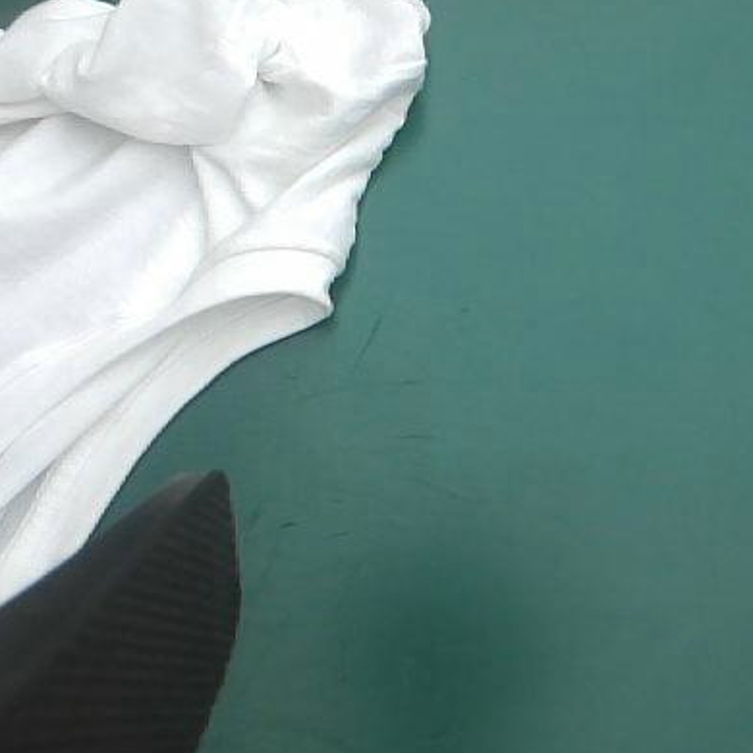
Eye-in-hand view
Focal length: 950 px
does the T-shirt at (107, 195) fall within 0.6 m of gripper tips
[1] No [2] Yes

[2] Yes

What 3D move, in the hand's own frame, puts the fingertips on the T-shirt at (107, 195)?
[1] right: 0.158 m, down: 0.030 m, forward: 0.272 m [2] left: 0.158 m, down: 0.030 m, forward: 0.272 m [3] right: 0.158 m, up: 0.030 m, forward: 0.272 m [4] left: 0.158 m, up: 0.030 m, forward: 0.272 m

[2] left: 0.158 m, down: 0.030 m, forward: 0.272 m

